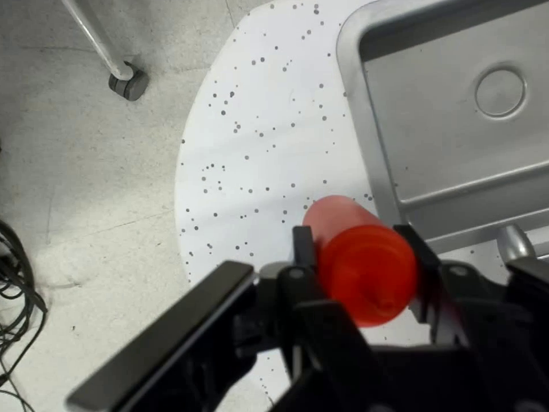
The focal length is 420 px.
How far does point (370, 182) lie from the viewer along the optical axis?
0.297 m

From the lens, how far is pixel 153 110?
85.1 cm

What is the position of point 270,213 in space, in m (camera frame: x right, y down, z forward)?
(-0.003, 0.005, 0.314)

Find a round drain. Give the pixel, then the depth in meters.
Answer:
[500, 92], 0.336 meters

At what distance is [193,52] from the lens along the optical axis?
816 millimetres

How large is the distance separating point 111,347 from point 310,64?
94.5cm

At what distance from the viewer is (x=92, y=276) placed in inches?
38.03

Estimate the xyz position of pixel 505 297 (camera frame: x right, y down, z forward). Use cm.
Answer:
(6.7, 2.6, 12.0)

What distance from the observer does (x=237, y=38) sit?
285mm

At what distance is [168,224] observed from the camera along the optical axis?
2.983 feet

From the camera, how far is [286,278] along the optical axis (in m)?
0.123

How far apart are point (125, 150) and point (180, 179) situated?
617 mm

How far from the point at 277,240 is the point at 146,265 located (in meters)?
0.695

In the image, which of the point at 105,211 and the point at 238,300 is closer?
the point at 238,300

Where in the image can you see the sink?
(434,131)

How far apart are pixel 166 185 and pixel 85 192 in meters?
0.181

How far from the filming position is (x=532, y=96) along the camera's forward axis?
1.098 ft

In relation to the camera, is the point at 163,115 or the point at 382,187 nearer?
the point at 382,187

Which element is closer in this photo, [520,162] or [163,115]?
[520,162]
